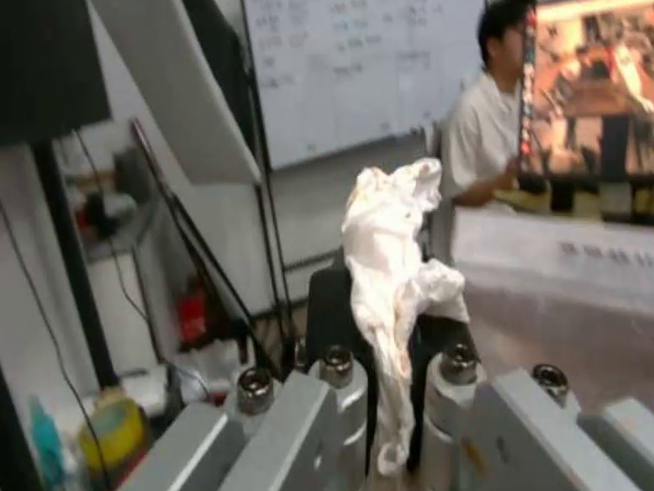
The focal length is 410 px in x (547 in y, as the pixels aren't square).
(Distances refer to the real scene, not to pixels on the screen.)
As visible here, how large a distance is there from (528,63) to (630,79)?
0.25 metres

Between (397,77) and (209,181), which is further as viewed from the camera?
(397,77)

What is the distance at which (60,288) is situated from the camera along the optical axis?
112.4 cm

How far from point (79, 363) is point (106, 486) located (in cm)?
40.2

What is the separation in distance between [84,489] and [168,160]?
1.95m

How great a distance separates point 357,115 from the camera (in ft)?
8.88

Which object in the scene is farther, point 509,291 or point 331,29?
point 331,29

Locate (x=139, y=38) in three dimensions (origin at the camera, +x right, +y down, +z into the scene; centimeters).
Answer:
(-65.9, -54.8, 147.1)

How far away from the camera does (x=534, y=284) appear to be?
0.783 ft

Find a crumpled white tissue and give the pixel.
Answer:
(398, 234)

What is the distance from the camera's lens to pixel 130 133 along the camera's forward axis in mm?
2518

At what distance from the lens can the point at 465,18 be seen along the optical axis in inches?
110.17

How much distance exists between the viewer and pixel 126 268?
5.436 feet

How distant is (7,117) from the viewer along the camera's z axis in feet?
2.10

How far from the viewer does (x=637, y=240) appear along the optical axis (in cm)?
20.9

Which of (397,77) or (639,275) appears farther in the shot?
(397,77)

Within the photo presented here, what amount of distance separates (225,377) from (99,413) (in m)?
0.95

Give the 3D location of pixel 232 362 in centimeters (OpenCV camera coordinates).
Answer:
(-44.5, 41.7, 193.3)
